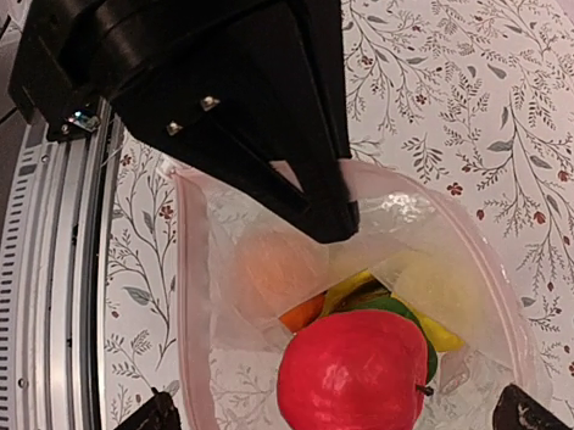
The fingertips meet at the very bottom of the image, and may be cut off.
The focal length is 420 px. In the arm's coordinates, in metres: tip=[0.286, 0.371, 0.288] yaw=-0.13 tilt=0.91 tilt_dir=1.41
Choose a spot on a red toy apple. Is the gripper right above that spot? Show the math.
Red toy apple: pixel (351, 378)
Going straight down, the gripper lands at: (329, 408)
Offset right in the picture ≈ 0.009 m
Offset up in the picture ≈ 0.012 m
Picture right, in the arm's axes = (cos(yaw), sin(yaw)) = (cos(-0.13), sin(-0.13)) = (0.992, -0.130)
Picture up, in the arm's axes = (-sin(yaw), cos(yaw)) = (0.130, 0.992)
Move = offset right * picture right + offset up * picture up = 0.009 * (0.992, -0.130) + 0.012 * (0.130, 0.992) = (0.010, 0.011) m
Target = tip + move = (0.286, 0.371) + (0.010, 0.011) = (0.296, 0.382) m
Length of the move = sqrt(0.010^2 + 0.011^2) = 0.015 m
Lined up (within 0.02 m)? 0.015 < 0.02, so yes
